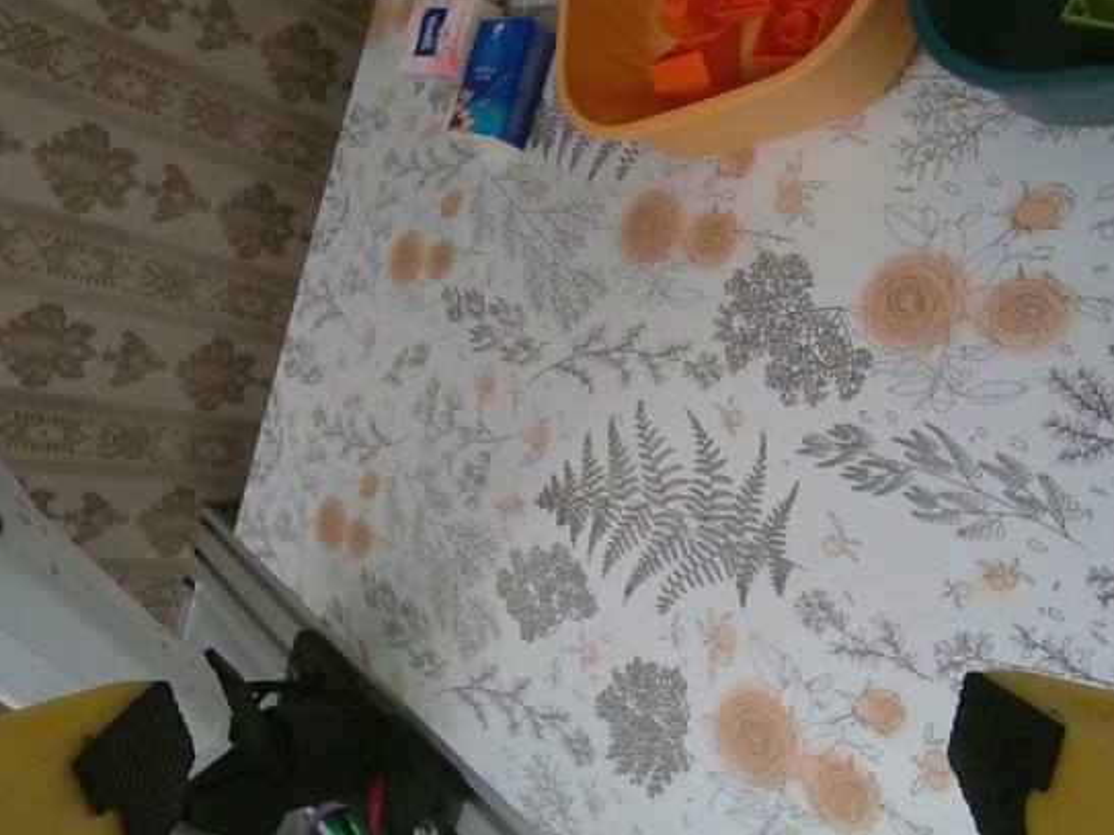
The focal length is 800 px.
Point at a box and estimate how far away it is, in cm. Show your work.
Pixel: (509, 81)
Edge pixels: (488, 136), (521, 17)
Size in pixels = sqrt((521 - 488)^2 + (136 - 17)^2) = 123 px
Real size: about 7.3 cm
Depth = focal length * real size / size in pixels = 800 * 7.3 / 123 = 47.5 cm
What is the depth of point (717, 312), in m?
0.386
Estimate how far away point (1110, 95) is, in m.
0.241
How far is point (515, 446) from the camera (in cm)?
46.9
